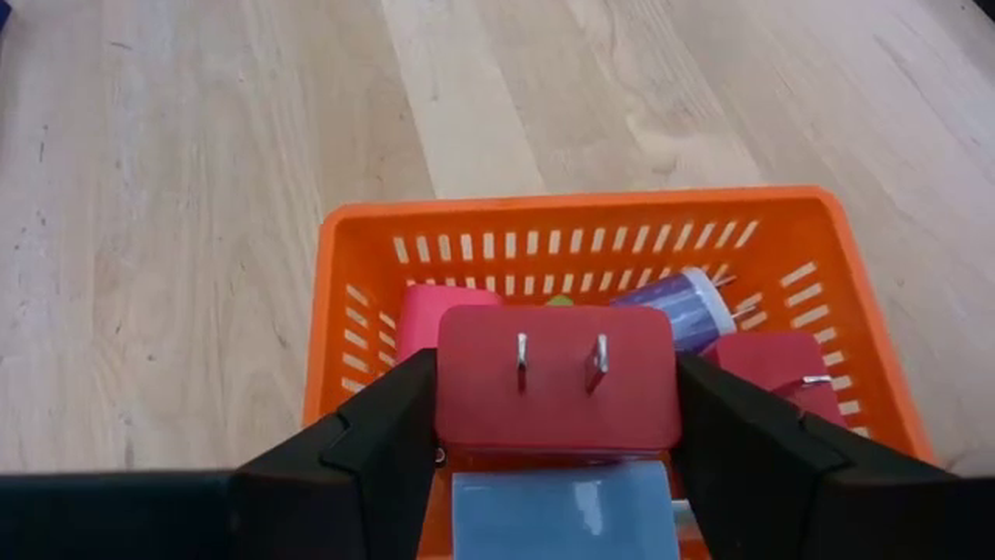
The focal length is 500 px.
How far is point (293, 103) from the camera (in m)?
0.19
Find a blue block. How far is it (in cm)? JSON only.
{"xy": [588, 512], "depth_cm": 9.7}
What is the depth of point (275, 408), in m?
0.15
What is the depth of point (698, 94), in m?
0.20
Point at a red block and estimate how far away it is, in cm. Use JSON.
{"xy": [544, 417], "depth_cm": 9.0}
